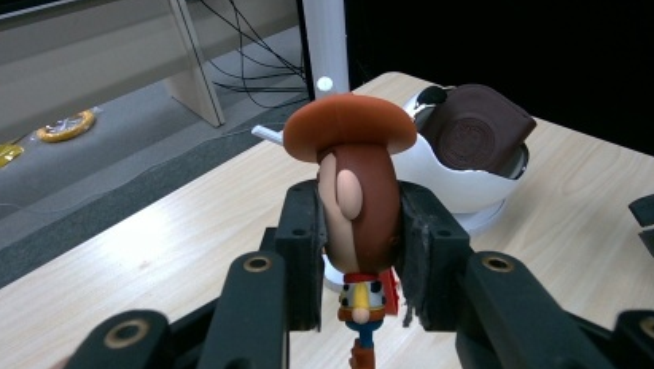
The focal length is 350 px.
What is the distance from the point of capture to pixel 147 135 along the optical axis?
1.800 meters

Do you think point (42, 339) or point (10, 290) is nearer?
point (42, 339)

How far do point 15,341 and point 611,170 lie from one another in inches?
24.77

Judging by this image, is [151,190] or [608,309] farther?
[151,190]

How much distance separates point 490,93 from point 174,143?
1682mm

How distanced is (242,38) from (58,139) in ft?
3.566

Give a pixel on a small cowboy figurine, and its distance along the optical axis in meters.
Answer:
(358, 191), 0.090 meters

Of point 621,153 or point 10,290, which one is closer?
point 10,290

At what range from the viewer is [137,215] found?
412 mm

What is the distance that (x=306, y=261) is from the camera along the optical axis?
0.250 feet

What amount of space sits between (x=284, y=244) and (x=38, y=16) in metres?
1.535

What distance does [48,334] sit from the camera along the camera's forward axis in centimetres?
30.9

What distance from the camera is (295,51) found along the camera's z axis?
7.650ft

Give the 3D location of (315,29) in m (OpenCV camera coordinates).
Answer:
(-0.006, -0.078, 0.173)

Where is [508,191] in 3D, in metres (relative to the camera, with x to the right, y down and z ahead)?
(0.162, 0.006, 0.306)

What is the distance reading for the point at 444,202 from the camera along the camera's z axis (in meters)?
0.312

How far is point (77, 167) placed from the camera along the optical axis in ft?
5.372

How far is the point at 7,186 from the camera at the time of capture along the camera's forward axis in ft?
5.151
